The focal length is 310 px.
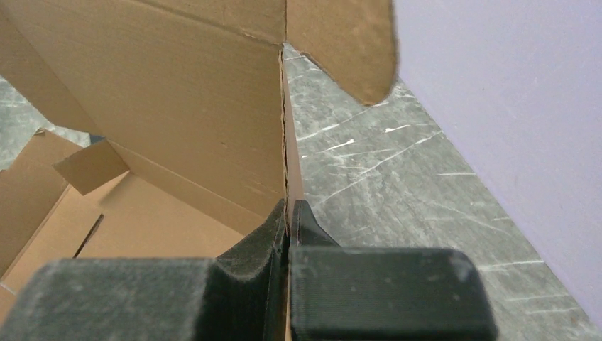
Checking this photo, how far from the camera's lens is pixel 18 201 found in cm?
35.6

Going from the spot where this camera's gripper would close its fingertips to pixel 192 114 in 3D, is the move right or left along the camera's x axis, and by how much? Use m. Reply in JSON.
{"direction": "left", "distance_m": 0.061}

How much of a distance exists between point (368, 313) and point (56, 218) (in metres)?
0.474

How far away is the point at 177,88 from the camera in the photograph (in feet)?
0.541

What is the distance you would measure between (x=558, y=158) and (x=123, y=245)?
54.2 cm

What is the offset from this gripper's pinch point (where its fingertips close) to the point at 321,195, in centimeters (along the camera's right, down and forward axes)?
(2.7, 2.0, 30.2)

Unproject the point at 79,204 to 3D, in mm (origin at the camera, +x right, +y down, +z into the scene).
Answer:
(-288, 45, 387)

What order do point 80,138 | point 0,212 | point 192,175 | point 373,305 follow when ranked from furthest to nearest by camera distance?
point 80,138
point 0,212
point 192,175
point 373,305

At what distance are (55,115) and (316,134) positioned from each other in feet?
1.114

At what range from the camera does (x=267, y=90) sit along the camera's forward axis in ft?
0.426

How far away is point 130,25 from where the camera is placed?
14.3cm

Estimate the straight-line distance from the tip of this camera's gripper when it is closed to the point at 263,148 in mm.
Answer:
43

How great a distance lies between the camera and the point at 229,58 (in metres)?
0.125

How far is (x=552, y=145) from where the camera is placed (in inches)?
14.94

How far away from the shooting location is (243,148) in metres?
0.185

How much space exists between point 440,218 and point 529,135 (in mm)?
160

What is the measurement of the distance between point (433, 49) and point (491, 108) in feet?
0.468

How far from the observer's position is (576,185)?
36.8cm

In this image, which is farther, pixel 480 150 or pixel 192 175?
pixel 480 150

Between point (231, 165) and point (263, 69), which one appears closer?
point (263, 69)

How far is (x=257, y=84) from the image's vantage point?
129mm

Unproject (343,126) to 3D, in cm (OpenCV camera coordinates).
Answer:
(6.2, -7.3, 52.5)

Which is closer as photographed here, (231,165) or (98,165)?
(231,165)

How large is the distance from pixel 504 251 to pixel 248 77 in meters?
0.451

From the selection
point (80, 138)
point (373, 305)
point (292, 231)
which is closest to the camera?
point (373, 305)

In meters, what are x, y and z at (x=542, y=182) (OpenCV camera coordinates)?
(0.314, 0.019, 0.407)

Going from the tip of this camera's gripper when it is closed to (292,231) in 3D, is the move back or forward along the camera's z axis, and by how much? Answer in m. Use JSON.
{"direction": "back", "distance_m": 0.046}
